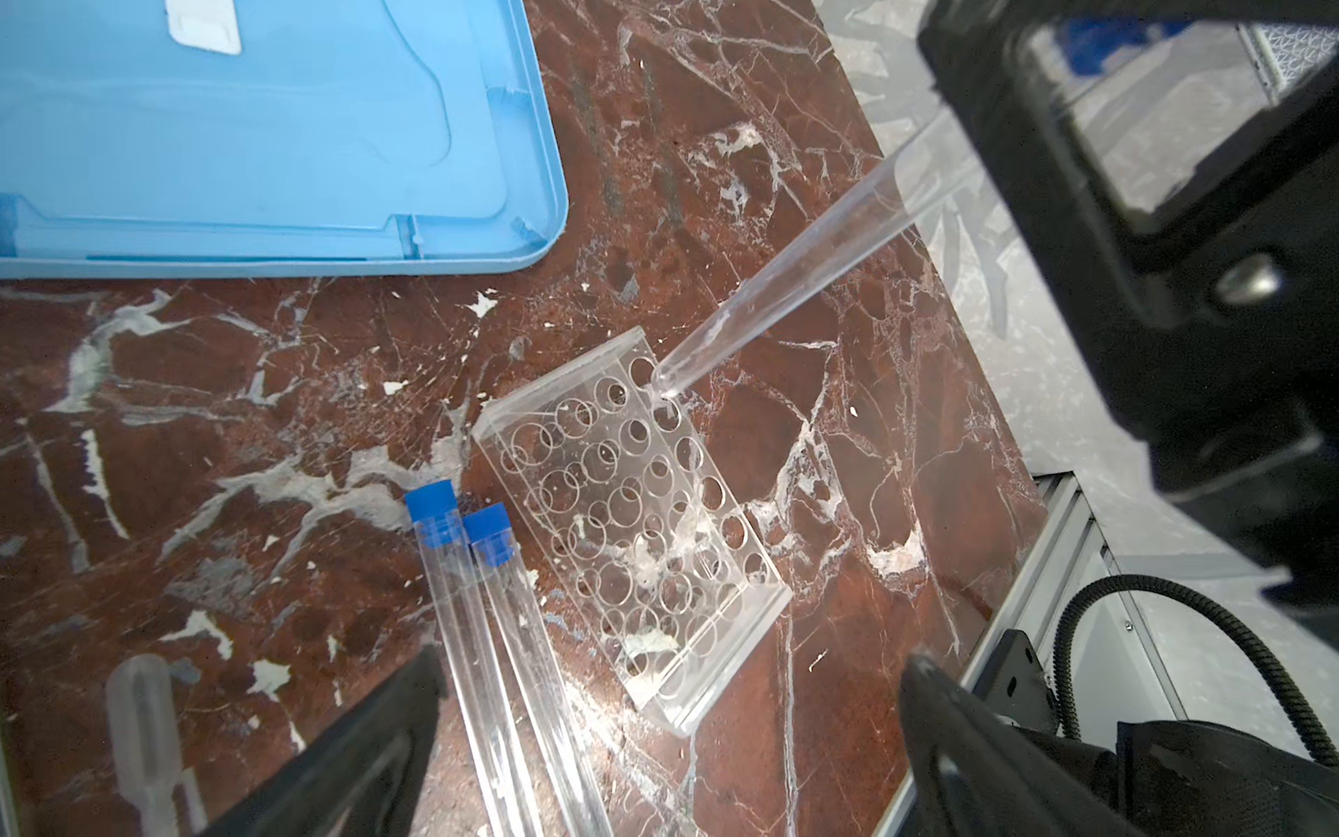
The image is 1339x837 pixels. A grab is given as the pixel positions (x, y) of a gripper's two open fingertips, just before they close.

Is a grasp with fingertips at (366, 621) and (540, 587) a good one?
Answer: No

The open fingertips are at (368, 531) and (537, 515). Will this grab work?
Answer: Yes

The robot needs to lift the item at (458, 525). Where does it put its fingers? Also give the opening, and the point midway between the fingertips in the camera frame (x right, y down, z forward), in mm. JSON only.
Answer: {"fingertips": [[416, 621], [496, 443]], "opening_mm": 66, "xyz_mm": [-79, 38, 178]}

